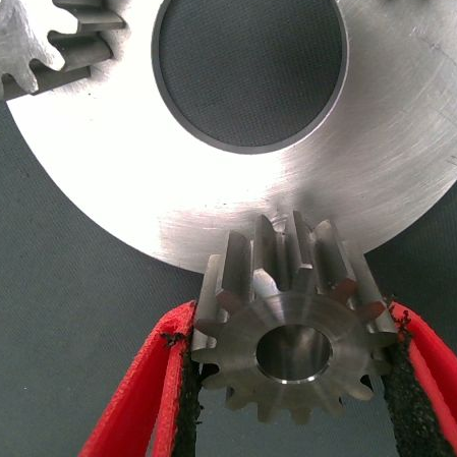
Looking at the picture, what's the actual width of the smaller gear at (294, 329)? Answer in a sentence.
The span of the smaller gear at (294, 329) from edge to edge is 39 mm.
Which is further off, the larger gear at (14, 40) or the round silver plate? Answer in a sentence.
Comparing the larger gear at (14, 40) with the round silver plate, the object at greater depth is the round silver plate.
